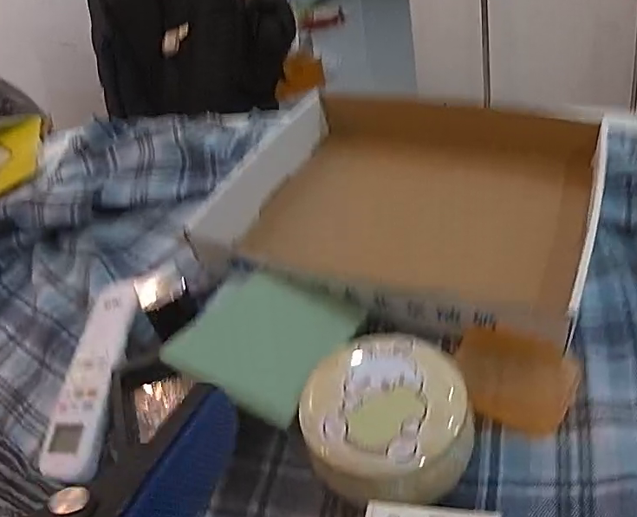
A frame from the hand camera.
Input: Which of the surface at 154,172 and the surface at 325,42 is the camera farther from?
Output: The surface at 325,42.
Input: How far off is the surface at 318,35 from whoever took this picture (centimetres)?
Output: 306.6 cm.
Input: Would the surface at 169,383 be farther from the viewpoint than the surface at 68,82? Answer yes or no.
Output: No.
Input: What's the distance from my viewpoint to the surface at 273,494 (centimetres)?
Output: 23.4 cm.
